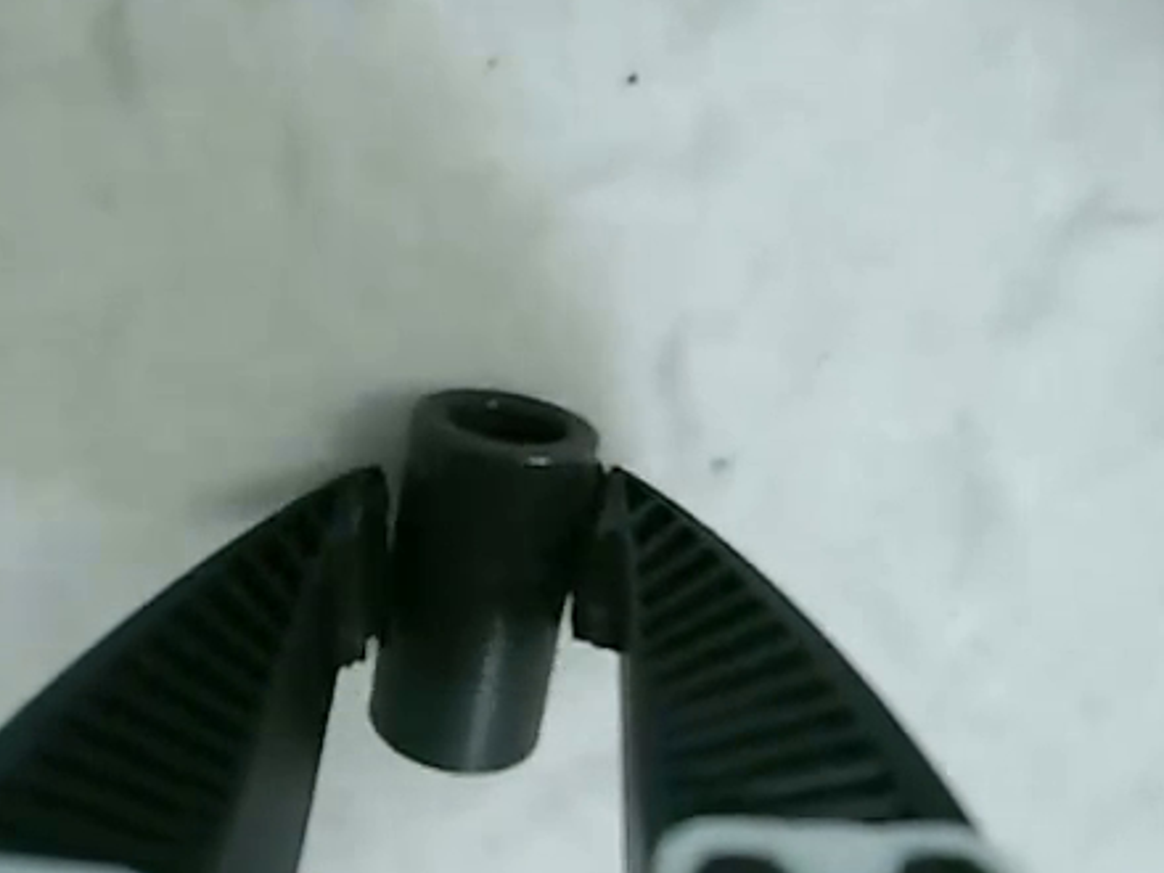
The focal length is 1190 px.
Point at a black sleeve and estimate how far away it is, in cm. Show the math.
Location: (480, 644)
Opposite edges: (455, 770), (518, 394)
Size in pixels = sqrt((518 - 455)^2 + (770 - 394)^2) = 381 px
Physical size ≈ 3.8 cm
Distance from the camera = focal length * physical size / size in pixels = 1190 * 3.8 / 381 = 11.9 cm
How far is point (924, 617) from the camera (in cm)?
12.8
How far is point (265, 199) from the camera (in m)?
0.114
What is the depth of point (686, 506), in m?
0.123
